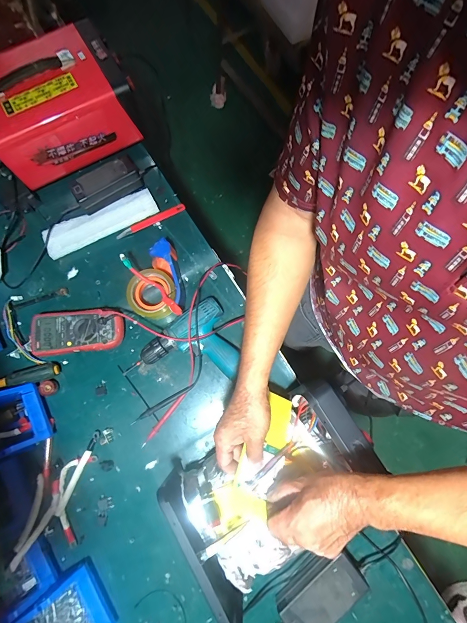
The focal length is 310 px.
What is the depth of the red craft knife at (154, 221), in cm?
70.4
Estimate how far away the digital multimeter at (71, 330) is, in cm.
63.0
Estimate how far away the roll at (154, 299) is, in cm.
64.3
